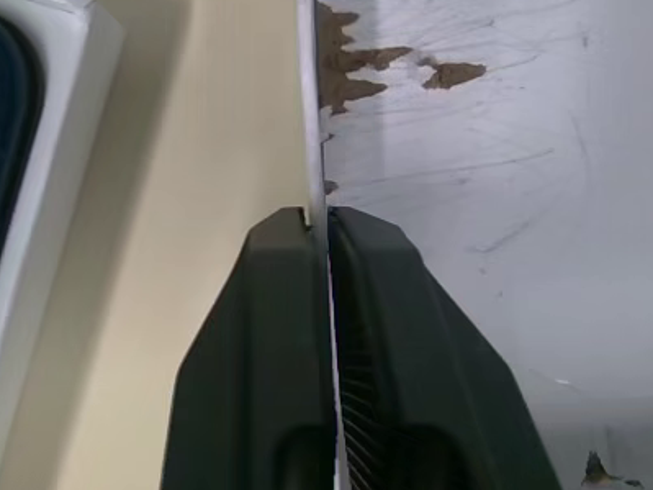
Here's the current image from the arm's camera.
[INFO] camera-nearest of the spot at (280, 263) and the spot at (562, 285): the spot at (280, 263)
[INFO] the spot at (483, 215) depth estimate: 12 cm
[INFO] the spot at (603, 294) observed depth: 13 cm
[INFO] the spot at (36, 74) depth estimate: 9 cm
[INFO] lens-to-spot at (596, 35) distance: 12 cm
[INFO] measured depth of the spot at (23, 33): 9 cm
